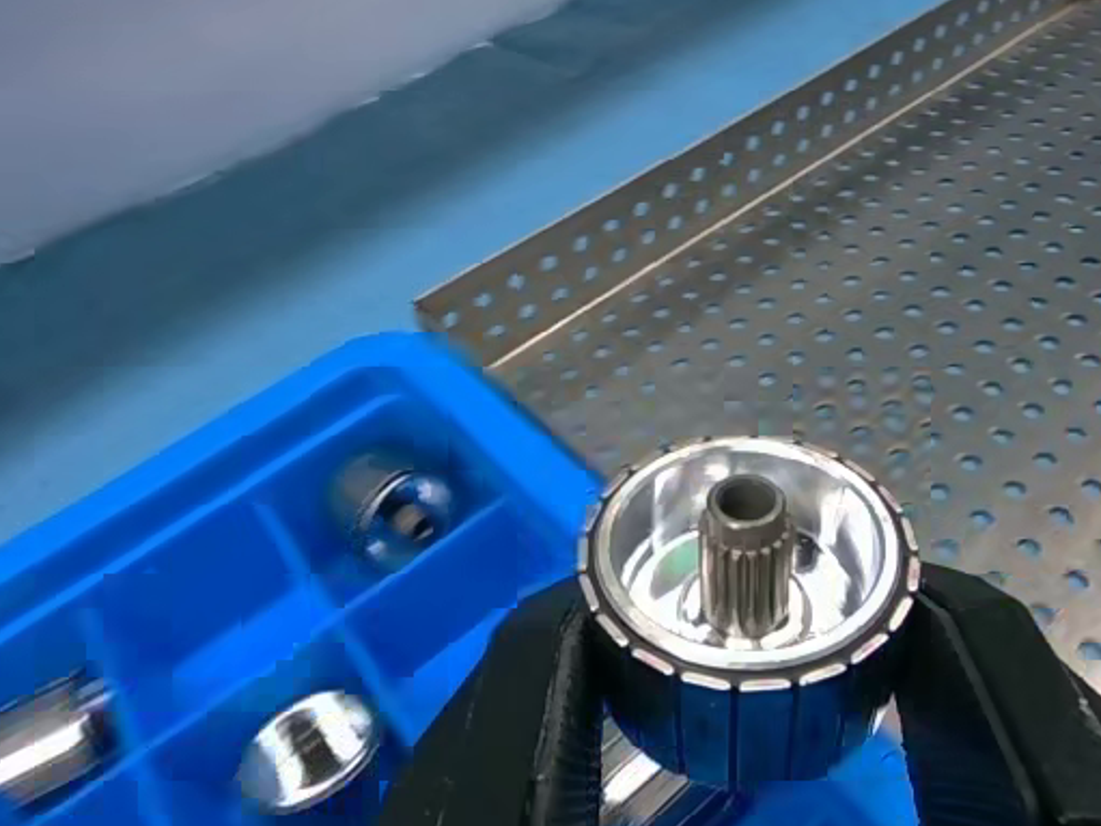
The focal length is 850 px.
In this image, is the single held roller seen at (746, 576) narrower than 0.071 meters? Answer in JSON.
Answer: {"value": true}
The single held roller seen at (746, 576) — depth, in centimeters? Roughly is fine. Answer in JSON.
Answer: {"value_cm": 8}
